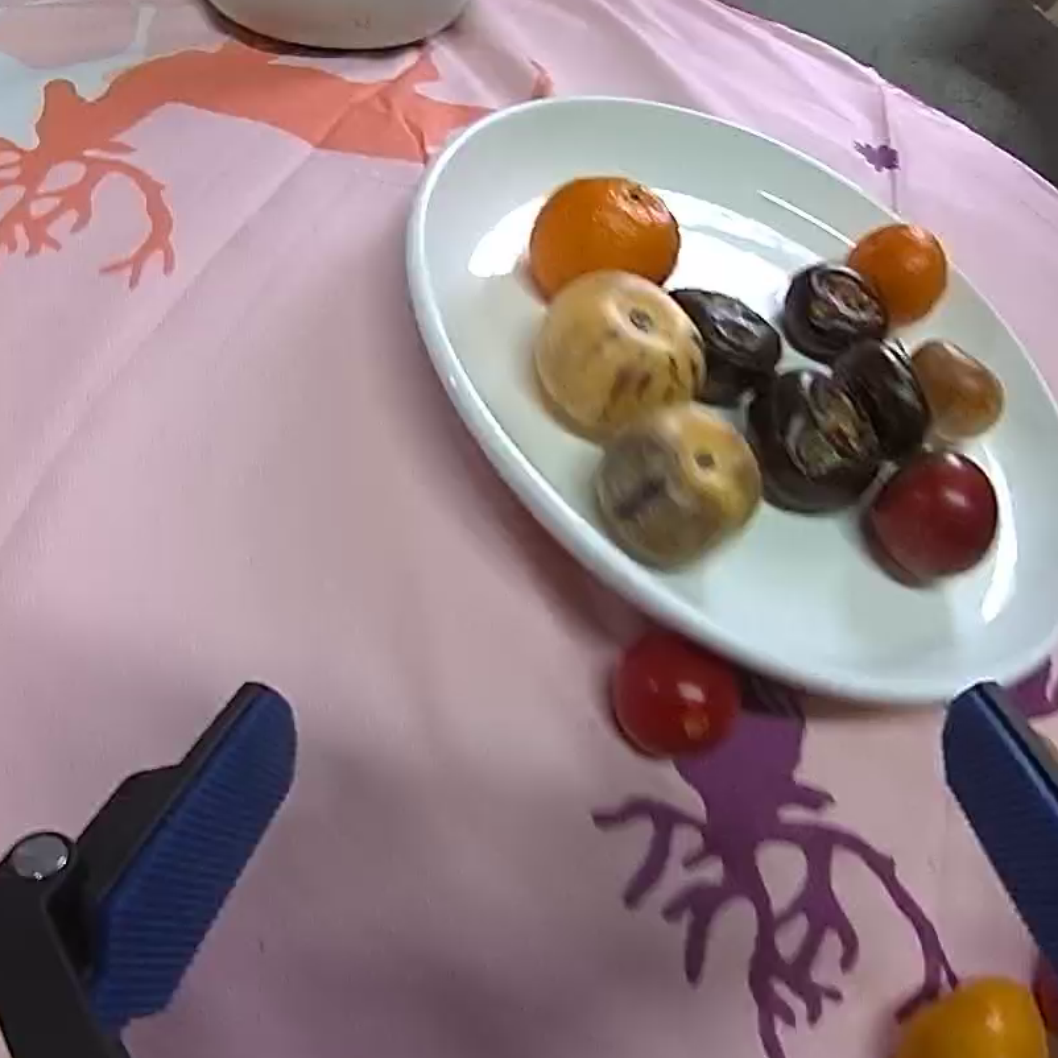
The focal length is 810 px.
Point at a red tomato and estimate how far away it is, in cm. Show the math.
Position in the image: (670, 694)
Opposite edges: (613, 670), (730, 729)
Span in the image = √((730 − 613)² + (729 − 670)²) = 131 px
True span ≈ 3.0 cm
Distance = focal length × true span ÷ span in the image = 810 × 3.0 ÷ 131 = 18.5 cm
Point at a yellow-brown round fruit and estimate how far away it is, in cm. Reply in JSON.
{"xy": [619, 348], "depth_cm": 20.3}
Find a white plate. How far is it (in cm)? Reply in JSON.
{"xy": [796, 599], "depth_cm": 21.9}
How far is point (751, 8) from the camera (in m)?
0.893
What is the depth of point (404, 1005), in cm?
12.9
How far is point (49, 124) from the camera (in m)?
0.216
